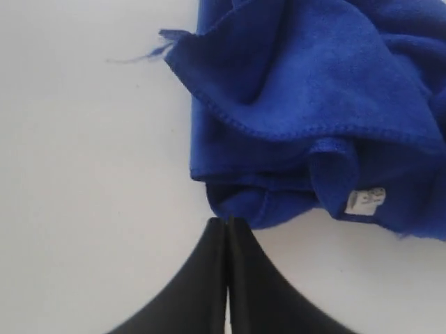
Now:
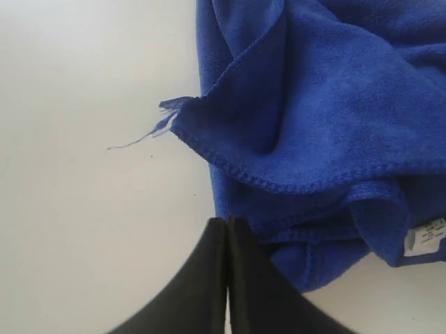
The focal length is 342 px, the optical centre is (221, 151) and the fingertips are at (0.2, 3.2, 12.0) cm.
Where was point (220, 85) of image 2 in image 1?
[218, 29]
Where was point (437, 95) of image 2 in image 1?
[403, 78]
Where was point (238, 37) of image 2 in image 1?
out of view
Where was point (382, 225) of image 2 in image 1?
[333, 179]
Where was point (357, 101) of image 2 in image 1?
[336, 70]
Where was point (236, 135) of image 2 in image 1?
[223, 80]
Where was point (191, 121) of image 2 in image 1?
[185, 56]
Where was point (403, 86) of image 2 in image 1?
[376, 64]
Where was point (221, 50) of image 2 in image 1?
out of view
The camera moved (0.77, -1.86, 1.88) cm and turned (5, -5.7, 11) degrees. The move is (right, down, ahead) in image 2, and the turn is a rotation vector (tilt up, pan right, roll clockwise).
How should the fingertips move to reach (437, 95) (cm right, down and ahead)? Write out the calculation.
Same point in image 1: (403, 78)
Lens distortion: small
Without the rotation = (403, 78) rotated by (-5, 5.7, -11) degrees = (429, 68)
Parallax in y = 68 - 95 = -27 px
Pixels from centre = 68 - 151 = -83 px
Depth = (focal length * move down - pixels from centre * move ahead) / parallax = (342 * (-1.86) - (-83) * 1.88) / (-27) = (-636.12 - (-156.04)) / (-27) = -480.08 / (-27) = 17.8 cm
Right of the camera = (x - centre x) * depth / focal length = (437 - 221) * 17.8 / 342 = 11.2 cm
Down from the camera = (y - centre y) * depth / focal length = (95 - 151) * 17.8 / 342 = -2.9 cm
Offset = (right, down, depth) - fingertips = (11.2, -2.9, 17.8) - (0.2, 3.2, 12.0) = (11.0, -6.1, 5.8) cm
Between the fingers? no
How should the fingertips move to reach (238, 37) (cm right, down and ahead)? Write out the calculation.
Same point in image 1: out of view, so can't triangulate
Estimated depth ~ 23.7 cm
Right of the camera = (x - centre x) * depth / focal length = (238 - 221) * 23.7 / 342 = 1.2 cm
Down from the camera = (y - centre y) * depth / focal length = (37 - 151) * 23.7 / 342 = -7.9 cm
Offset = (right, down, depth) - fingertips = (1.2, -7.9, 23.7) - (0.2, 3.2, 12.0) = (1.0, -11.1, 11.7) cm
Between the fingers? no
